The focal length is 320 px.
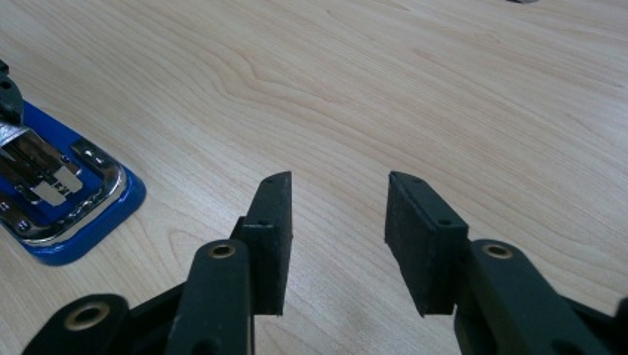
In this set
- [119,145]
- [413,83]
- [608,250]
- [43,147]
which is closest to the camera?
[43,147]

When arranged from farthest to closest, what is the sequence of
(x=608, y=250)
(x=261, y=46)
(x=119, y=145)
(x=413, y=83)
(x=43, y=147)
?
(x=261, y=46), (x=413, y=83), (x=119, y=145), (x=608, y=250), (x=43, y=147)

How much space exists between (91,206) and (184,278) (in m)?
0.057

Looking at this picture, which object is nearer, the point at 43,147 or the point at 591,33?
the point at 43,147

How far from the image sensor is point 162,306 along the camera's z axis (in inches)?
2.54

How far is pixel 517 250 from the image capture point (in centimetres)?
6.8

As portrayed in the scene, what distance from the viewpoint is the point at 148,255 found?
155mm

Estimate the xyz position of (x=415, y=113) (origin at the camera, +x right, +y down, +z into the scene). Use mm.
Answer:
(68, -43, 213)

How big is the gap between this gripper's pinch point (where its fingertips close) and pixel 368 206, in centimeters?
6.4

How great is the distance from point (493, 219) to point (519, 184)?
0.031m

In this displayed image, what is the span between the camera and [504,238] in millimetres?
161

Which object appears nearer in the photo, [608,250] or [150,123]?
[608,250]

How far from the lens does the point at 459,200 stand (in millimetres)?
174

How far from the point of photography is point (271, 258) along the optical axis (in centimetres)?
7.5

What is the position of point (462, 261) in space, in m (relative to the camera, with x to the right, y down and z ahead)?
(0.034, 0.019, 0.072)

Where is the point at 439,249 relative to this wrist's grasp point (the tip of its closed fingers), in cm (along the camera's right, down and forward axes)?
(2.0, 0.8, -4.0)

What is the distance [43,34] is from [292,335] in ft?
1.025

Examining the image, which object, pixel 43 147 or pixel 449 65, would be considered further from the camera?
pixel 449 65

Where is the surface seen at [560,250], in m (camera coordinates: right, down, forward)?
(0.123, 0.036, 0.158)

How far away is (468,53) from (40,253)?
30.0 centimetres

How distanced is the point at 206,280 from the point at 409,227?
0.052 meters

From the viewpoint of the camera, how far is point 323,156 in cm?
19.2

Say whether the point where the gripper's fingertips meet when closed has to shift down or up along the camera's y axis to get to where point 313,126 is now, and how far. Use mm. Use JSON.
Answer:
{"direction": "up", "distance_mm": 41}

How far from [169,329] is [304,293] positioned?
0.292ft

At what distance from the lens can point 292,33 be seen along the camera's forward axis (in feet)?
0.879

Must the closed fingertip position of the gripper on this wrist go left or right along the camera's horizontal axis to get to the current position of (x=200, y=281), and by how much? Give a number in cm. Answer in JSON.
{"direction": "left", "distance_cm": 3.0}

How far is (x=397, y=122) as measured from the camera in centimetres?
20.8
